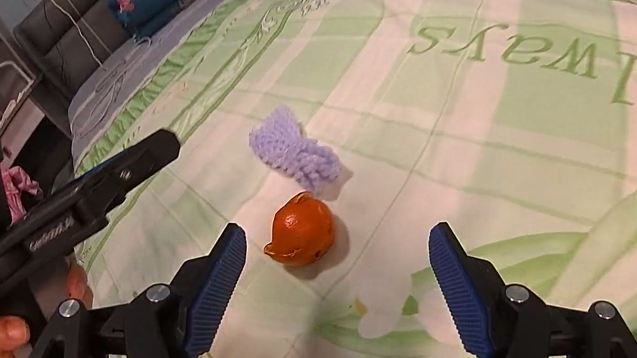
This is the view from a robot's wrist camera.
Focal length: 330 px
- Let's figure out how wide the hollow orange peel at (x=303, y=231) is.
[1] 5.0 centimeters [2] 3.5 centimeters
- 1
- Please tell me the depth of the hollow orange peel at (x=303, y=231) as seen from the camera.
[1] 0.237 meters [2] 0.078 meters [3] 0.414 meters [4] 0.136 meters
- 1
